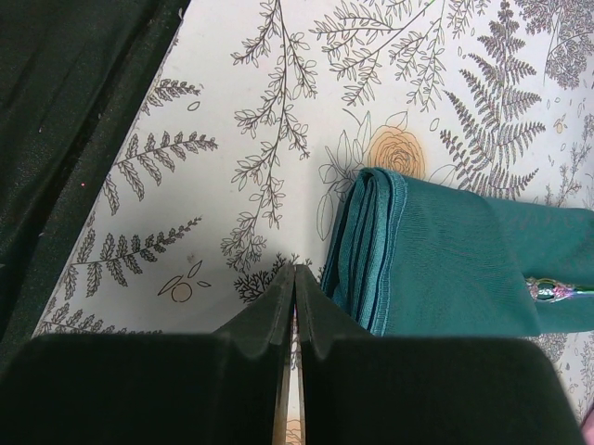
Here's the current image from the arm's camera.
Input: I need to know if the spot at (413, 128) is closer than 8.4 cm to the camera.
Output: No.
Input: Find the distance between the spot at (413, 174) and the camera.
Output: 18.7 cm.
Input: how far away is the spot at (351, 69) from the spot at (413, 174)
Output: 6.1 cm.
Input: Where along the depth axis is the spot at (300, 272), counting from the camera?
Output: 13.8 cm.
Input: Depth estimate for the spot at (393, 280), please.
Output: 15.7 cm.
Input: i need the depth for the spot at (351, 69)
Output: 16.4 cm.
